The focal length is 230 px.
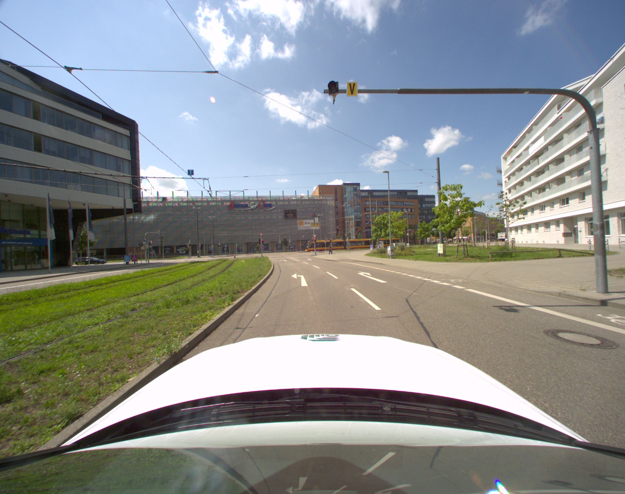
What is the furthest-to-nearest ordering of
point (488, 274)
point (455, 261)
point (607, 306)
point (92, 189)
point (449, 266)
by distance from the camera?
point (92, 189) > point (455, 261) > point (449, 266) > point (488, 274) > point (607, 306)

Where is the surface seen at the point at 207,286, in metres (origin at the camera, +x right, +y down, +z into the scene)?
(-4.37, 1.62, 9.36)

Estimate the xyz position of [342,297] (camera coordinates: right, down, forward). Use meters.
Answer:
(0.79, 1.56, 7.17)

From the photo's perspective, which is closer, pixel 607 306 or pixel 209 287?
pixel 607 306

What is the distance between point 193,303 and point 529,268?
557 inches

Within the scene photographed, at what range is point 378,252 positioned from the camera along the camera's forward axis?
1292 inches

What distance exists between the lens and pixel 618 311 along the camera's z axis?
5075 mm

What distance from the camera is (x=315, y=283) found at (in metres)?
10.1

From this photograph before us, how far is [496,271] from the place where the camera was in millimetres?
10988

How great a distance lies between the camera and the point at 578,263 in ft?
39.0

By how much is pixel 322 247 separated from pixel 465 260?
182 ft

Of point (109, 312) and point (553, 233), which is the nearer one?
point (109, 312)

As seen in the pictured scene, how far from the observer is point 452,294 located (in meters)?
6.98

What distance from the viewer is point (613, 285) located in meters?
6.71

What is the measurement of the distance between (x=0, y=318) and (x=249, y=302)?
5.79 metres

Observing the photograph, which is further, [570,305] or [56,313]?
[56,313]

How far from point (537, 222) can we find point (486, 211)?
20927 millimetres

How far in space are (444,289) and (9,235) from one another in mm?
47650

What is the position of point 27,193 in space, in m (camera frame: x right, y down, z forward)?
(-32.28, -5.77, 26.07)

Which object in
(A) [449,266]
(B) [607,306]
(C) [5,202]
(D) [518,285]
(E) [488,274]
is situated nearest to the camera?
(B) [607,306]

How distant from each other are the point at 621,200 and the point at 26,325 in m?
40.7

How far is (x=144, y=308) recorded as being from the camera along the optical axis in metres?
6.22

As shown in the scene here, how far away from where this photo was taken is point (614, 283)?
692 cm
